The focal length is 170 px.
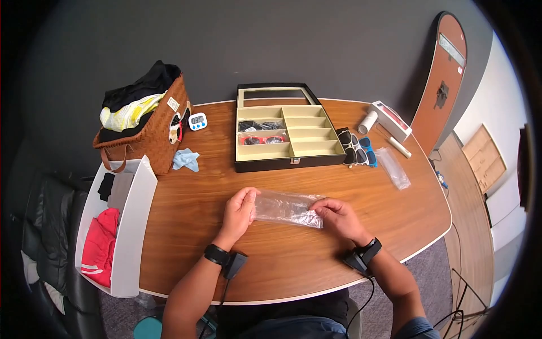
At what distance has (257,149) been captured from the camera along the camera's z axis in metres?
0.525

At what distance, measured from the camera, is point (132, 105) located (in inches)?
14.71

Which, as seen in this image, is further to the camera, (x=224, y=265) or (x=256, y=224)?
(x=256, y=224)

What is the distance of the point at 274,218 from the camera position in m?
0.370

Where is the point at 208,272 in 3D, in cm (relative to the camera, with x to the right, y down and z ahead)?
(-12.1, 22.0, 30.4)

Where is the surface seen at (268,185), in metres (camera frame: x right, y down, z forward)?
(0.008, 0.047, 0.485)

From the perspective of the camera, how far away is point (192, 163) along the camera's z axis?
51.3cm

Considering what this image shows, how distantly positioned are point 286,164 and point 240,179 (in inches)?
5.51

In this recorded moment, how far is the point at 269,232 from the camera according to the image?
0.411 metres

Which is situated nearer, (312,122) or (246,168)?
(246,168)

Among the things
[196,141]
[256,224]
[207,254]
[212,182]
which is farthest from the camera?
[196,141]

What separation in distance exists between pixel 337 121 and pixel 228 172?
0.469 metres

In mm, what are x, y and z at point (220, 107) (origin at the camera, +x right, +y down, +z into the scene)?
(-189, -249, 671)

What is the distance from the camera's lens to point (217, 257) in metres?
0.325

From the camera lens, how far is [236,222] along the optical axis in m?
0.346

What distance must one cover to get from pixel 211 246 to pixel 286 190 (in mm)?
248

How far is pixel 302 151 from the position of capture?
19.18 inches

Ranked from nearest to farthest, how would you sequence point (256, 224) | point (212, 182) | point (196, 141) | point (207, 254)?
point (207, 254), point (256, 224), point (212, 182), point (196, 141)

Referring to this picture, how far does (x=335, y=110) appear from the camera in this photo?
69.4 cm

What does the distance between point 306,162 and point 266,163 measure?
4.70 inches

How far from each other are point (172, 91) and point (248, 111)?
0.281 m

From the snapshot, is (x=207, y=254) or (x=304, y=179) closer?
(x=207, y=254)

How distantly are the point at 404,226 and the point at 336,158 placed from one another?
0.316 metres
